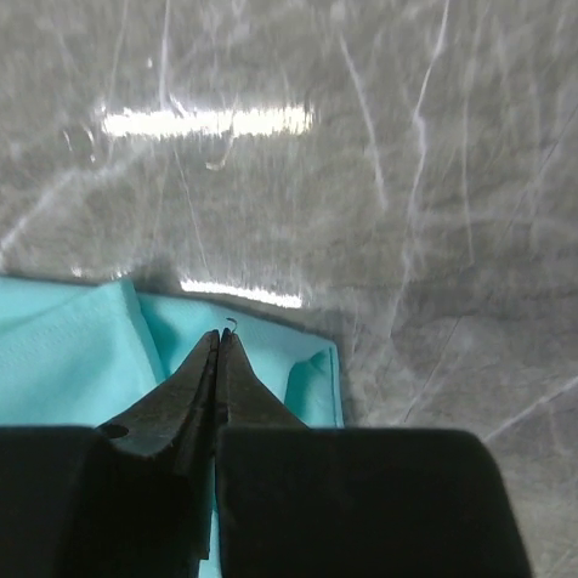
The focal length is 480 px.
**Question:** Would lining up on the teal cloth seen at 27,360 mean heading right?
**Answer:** No

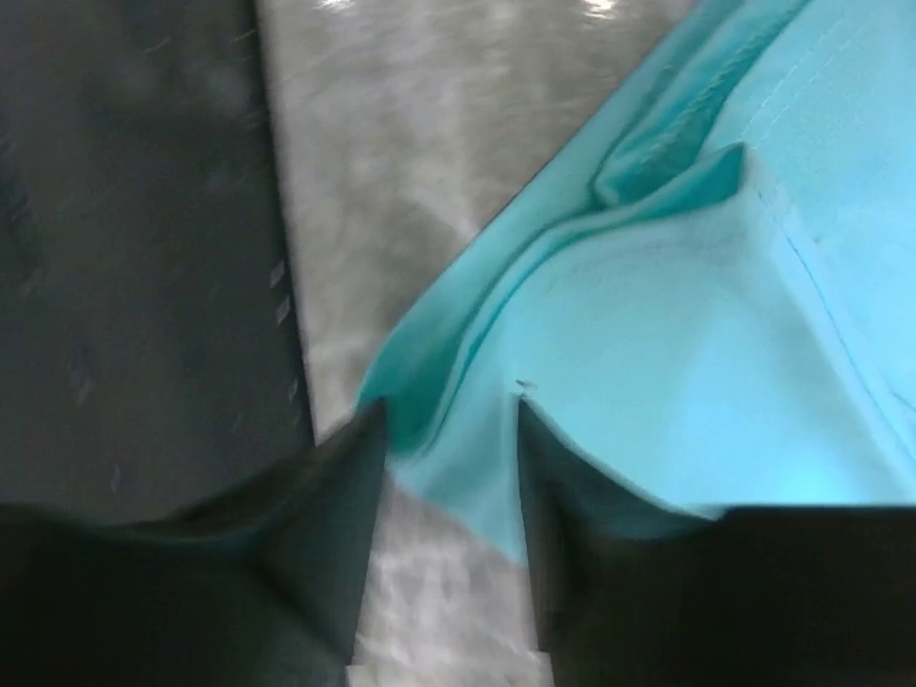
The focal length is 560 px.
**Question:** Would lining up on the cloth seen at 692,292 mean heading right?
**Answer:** Yes

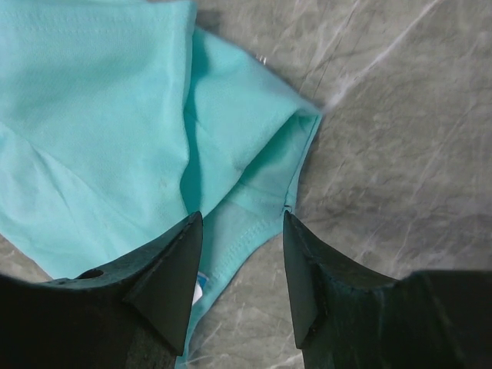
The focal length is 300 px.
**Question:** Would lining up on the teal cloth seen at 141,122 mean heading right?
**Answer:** No

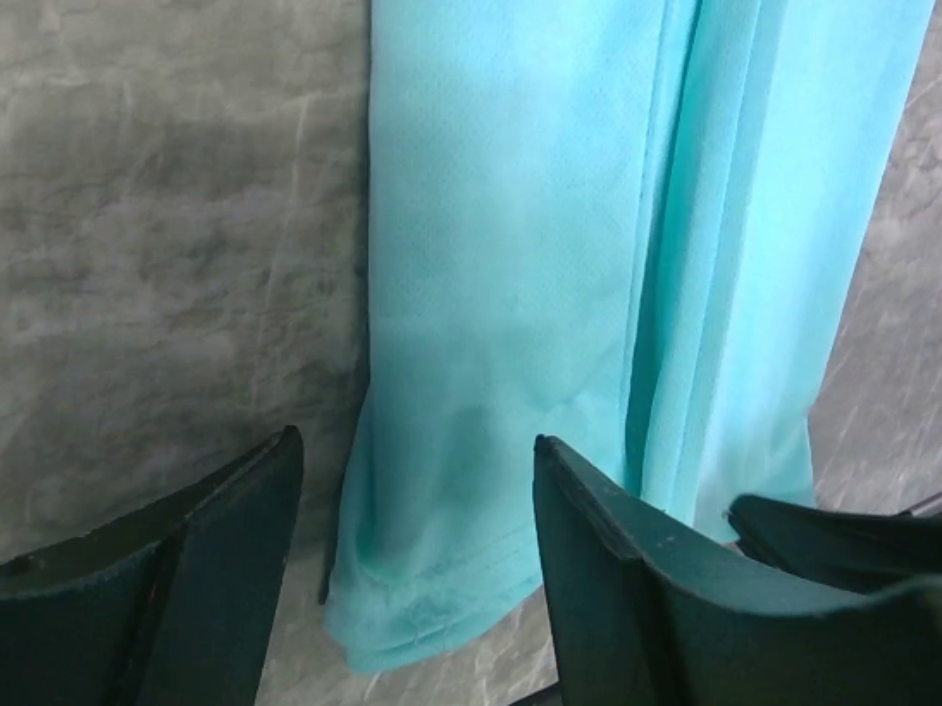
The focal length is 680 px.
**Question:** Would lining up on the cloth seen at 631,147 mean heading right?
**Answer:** Yes

